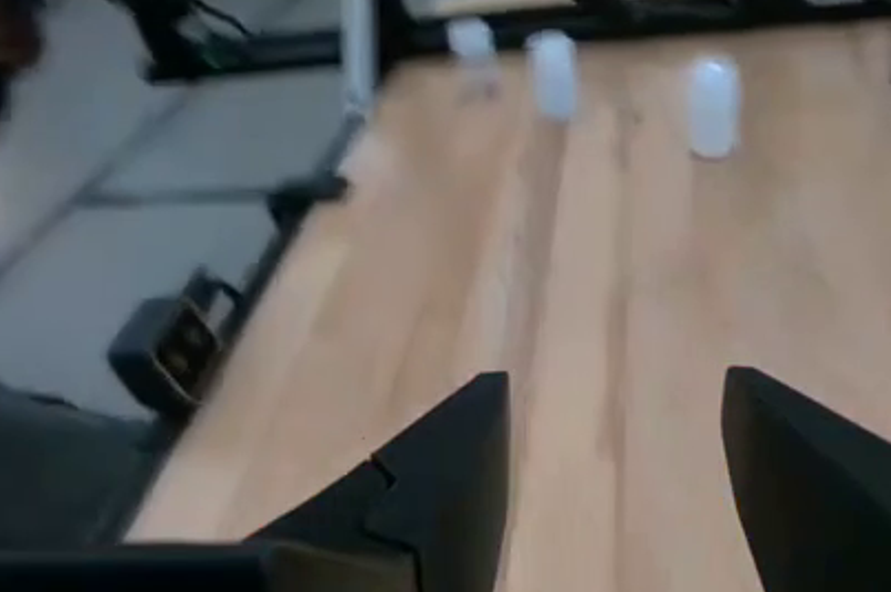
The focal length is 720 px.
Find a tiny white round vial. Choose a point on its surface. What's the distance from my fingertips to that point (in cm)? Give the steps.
Where the fingertips would meet: pixel (613, 398), depth ~ 10.9 cm
Tiny white round vial: pixel (715, 87), depth ~ 48.1 cm
Ahead = object depth - fingertip depth = 48.1 - 10.9 = 37.2 cm
Right of the fingertips ~ 10.5 cm
Down from the fingertips ~ -14.6 cm
Straight-line distance = sqrt(ahead**2 + right**2 + down**2) = sqrt(37.2**2 + 10.5**2 + (-14.6)**2) = 41.3 cm
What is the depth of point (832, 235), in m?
0.428
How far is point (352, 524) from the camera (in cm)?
6.1
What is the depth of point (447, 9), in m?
0.794
